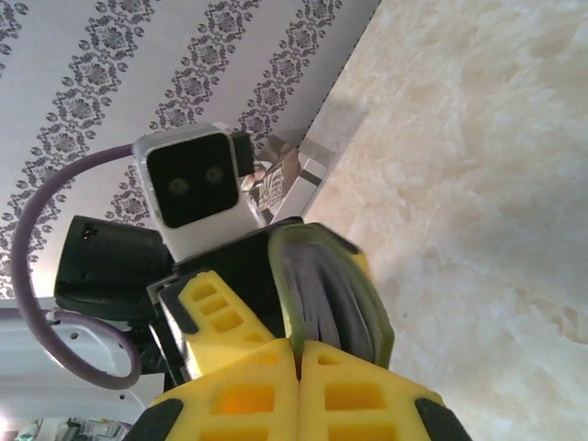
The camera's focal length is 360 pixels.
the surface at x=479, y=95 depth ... 0.399 meters.
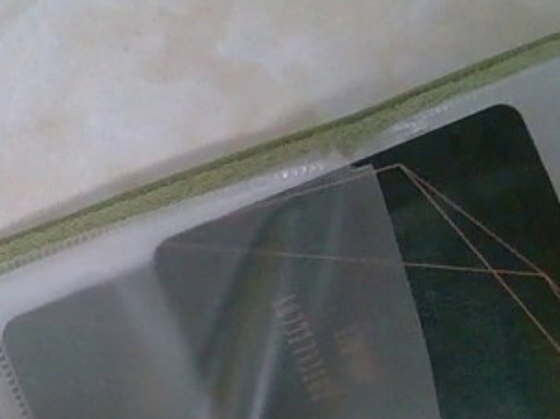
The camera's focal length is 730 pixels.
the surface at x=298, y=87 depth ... 0.131 meters.
